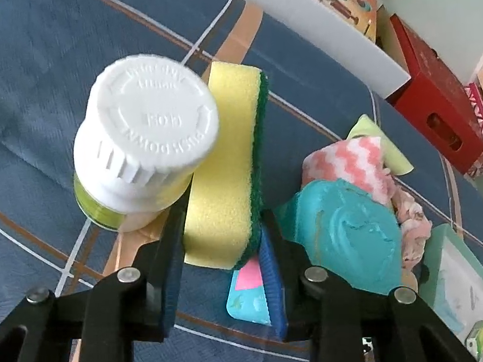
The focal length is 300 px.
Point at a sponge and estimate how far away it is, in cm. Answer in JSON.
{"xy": [227, 163], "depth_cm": 12.5}
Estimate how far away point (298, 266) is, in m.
0.083
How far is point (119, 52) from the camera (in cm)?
23.0
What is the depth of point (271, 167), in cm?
24.1
